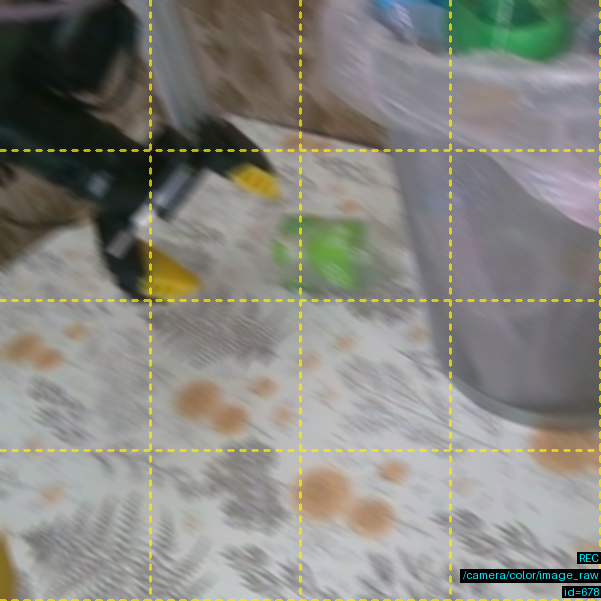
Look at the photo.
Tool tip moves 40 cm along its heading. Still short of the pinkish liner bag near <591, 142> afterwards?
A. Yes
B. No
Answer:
B.
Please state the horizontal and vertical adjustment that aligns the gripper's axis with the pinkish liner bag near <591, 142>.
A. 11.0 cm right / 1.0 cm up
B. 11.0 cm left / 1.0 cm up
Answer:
A.
